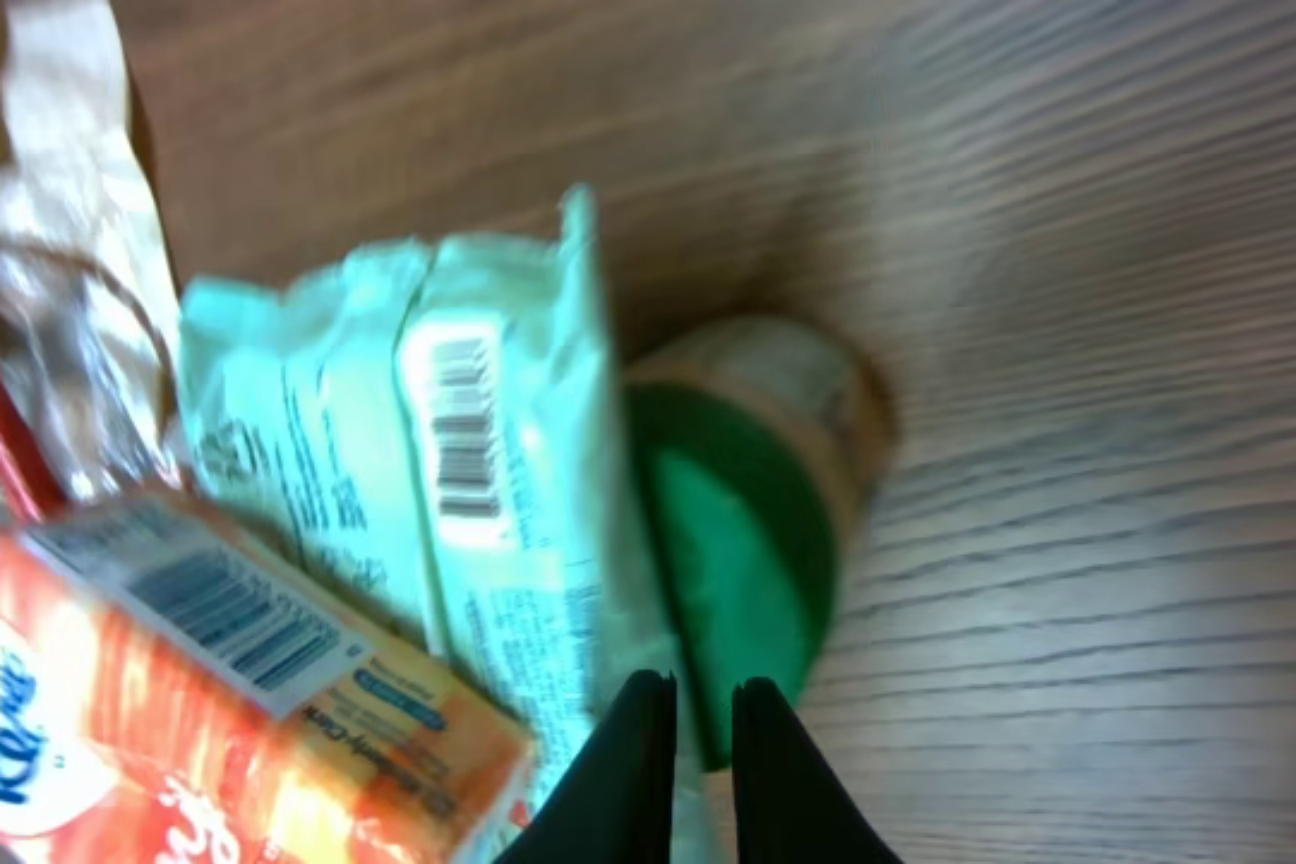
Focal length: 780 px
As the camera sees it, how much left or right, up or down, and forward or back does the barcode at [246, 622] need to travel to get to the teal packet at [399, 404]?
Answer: 2.2 centimetres to the right, 3.0 centimetres up, 0.2 centimetres back
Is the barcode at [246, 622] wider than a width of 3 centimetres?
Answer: No
